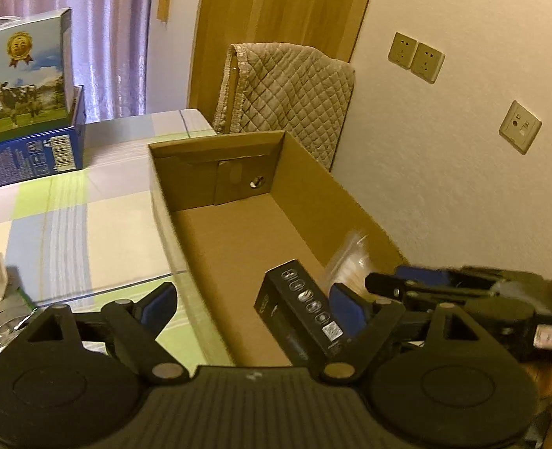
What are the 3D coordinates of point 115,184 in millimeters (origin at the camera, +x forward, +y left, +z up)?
(459, 282, 70)

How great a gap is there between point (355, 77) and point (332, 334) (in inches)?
32.75

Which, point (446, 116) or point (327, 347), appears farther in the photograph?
point (446, 116)

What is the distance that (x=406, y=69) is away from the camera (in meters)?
0.672

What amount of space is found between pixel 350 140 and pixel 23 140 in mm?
909

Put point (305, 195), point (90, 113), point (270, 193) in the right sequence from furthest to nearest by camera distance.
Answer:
point (90, 113)
point (270, 193)
point (305, 195)

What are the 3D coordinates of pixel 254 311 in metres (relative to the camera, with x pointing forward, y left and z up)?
(0.370, 0.028, -0.114)

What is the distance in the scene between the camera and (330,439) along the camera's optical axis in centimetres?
4.2

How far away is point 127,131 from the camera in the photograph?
574 millimetres

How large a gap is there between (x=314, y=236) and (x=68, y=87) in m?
0.500

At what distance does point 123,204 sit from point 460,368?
48.4 cm

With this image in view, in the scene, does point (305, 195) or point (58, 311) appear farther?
point (305, 195)

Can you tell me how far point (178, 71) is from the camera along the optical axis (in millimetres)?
720

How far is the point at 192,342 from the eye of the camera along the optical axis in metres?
0.318

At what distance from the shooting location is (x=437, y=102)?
629 millimetres

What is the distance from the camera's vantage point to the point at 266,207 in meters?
0.505

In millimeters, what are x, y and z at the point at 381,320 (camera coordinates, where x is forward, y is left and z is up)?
(88, -35, -31)

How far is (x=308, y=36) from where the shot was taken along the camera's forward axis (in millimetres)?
699

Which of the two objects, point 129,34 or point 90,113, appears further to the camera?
point 90,113

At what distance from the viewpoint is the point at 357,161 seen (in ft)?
3.050

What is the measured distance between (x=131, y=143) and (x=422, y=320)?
0.615m

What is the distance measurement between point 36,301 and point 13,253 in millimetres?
102

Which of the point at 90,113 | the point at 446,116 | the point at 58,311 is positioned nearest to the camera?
the point at 58,311
